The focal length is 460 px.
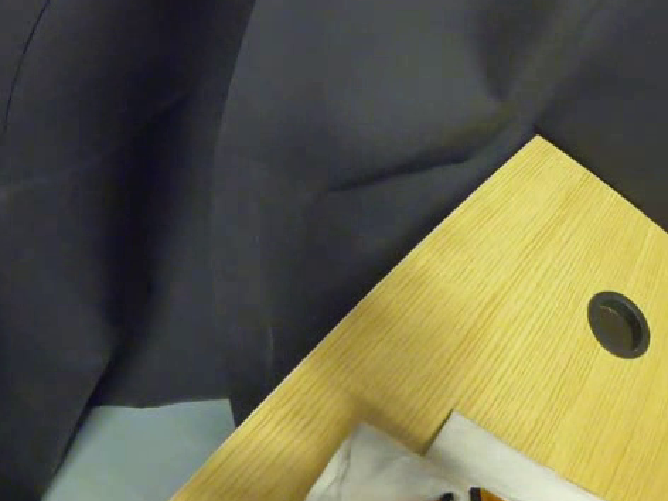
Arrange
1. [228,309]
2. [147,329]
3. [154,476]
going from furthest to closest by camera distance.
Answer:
1. [154,476]
2. [147,329]
3. [228,309]

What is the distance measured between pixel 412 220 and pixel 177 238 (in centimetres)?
25.5

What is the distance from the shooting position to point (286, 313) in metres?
0.45

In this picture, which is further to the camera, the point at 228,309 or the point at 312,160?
the point at 228,309

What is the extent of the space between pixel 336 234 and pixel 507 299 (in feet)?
0.53

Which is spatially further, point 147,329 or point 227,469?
point 147,329

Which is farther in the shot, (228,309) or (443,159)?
(228,309)

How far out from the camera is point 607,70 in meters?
0.27

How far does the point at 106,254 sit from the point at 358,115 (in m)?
0.31

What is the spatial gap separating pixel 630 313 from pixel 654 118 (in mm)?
177

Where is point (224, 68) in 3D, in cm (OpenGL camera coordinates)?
(-9.1, 15.4, -31.2)

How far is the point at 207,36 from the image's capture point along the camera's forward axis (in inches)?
11.30

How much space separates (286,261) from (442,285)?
17.5cm

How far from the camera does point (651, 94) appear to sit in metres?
0.26

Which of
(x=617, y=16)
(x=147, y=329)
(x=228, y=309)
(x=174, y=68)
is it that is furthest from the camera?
(x=147, y=329)

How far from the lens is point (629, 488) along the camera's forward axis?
0.636 feet

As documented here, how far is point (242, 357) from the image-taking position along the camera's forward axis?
0.56 meters

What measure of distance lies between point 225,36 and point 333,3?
0.266 feet

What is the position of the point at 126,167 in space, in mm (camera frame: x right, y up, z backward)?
(-186, 84, -365)

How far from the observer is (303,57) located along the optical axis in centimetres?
29.0

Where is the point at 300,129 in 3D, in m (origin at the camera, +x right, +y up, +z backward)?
(-0.028, 0.101, -0.325)

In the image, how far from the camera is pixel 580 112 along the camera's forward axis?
0.32m

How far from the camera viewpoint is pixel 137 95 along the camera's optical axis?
306 mm
